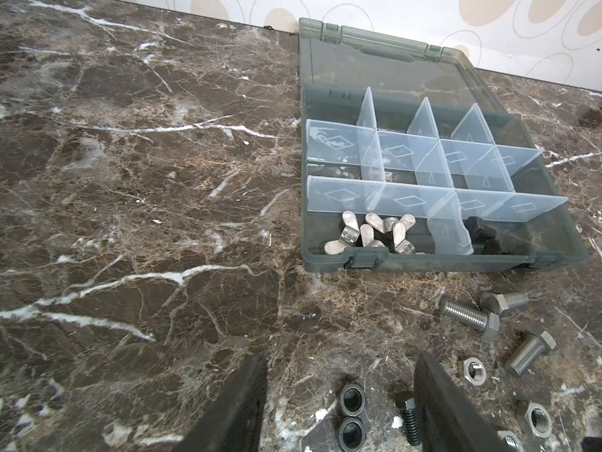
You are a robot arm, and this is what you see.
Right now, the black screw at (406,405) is 14.0 cm from the gripper tips.
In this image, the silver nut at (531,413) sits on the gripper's right.
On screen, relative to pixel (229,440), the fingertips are higher.
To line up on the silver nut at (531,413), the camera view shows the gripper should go down.
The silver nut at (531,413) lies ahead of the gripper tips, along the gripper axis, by 6.9 cm.
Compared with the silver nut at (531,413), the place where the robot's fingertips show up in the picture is higher.
